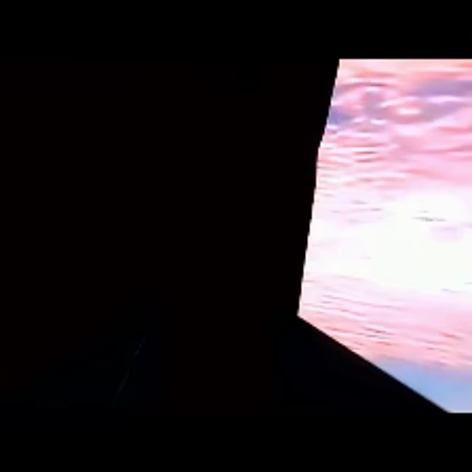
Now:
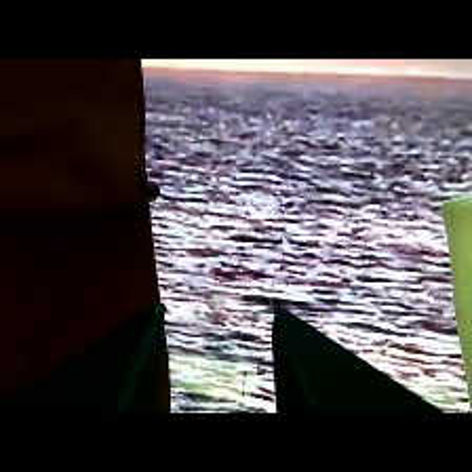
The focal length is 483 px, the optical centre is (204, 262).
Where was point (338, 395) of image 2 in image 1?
on the gripper
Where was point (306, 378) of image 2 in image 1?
on the gripper
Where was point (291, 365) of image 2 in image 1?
on the gripper
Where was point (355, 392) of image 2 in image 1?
on the gripper
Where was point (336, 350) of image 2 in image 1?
on the gripper
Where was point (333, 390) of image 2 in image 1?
on the gripper
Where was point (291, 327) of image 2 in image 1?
on the gripper
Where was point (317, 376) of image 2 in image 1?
on the gripper
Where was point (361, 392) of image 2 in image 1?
on the gripper
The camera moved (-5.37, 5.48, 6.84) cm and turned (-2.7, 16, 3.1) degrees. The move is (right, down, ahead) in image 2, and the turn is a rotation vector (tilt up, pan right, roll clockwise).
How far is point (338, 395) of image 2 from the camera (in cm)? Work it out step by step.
Same point in image 1: it moves with the camera, so can't triangulate
Depth by eye ≈ 10.4 cm
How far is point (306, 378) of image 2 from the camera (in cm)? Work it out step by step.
Same point in image 1: it moves with the camera, so can't triangulate
Depth by eye ≈ 12.2 cm
